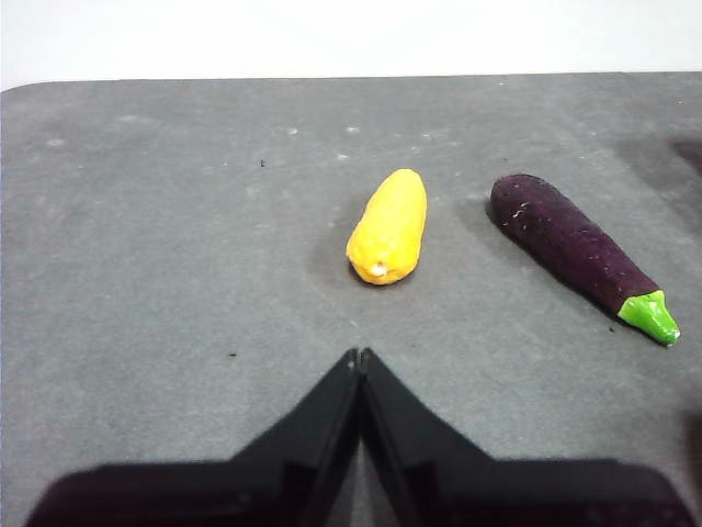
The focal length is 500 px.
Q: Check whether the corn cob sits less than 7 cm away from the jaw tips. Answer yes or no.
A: No.
